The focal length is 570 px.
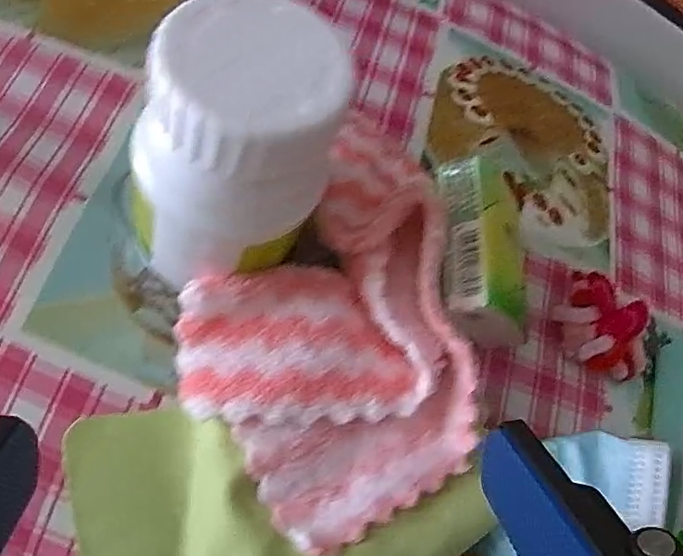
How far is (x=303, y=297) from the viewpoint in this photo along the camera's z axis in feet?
0.609

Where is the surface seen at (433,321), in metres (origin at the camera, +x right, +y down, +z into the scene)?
(0.030, 0.014, 0.183)

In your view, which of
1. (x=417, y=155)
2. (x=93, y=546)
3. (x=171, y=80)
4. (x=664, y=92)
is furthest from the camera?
(x=664, y=92)

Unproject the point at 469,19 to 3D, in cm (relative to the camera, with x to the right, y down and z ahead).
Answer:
(8.0, -15.0, 30.6)

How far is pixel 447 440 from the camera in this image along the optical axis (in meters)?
0.173

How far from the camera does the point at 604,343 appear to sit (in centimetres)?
22.8

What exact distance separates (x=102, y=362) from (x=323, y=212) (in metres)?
0.093

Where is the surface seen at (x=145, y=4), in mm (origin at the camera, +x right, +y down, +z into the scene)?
(-92, -134, 243)

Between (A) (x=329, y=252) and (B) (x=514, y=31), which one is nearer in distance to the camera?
(A) (x=329, y=252)

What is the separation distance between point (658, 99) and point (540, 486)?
0.352m

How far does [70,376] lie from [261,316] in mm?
70

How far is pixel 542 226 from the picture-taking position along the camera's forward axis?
266 mm

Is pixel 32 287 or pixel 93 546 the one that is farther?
pixel 32 287

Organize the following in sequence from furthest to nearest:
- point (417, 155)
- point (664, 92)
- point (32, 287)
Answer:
point (664, 92), point (417, 155), point (32, 287)

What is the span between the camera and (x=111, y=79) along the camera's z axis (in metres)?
0.222

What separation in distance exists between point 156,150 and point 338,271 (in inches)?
3.36

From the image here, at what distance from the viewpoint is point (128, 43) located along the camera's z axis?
0.232 m

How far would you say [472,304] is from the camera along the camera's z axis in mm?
191

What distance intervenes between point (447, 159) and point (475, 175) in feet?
0.185

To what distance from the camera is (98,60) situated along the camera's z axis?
0.224 m

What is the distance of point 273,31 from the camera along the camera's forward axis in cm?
13.0

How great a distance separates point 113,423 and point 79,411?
0.013 meters

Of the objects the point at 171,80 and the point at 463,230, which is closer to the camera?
the point at 171,80
